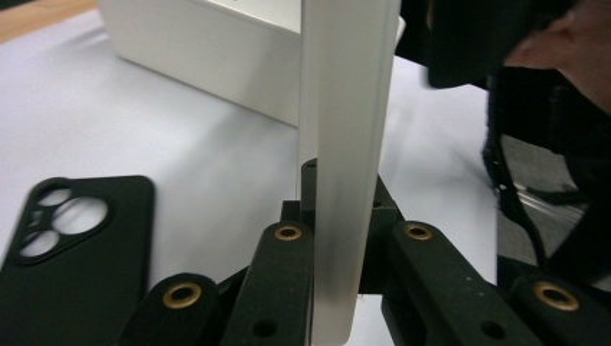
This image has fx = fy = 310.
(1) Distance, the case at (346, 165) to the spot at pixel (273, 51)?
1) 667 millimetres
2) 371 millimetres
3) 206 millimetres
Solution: 3
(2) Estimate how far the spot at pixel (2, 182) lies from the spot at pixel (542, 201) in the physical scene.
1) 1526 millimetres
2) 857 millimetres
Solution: 1
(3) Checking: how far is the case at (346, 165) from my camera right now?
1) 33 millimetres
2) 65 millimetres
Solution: 2
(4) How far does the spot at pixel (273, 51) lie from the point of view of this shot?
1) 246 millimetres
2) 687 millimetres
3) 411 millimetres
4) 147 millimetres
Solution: 1
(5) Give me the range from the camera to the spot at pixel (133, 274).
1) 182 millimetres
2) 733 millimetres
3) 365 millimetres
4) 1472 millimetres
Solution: 1
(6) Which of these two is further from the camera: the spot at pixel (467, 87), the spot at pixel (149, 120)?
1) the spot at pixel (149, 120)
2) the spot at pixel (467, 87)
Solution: 2
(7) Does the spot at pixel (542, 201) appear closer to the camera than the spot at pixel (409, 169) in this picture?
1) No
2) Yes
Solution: 1
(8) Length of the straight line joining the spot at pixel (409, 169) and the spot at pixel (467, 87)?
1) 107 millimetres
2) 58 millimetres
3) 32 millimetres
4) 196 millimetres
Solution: 4
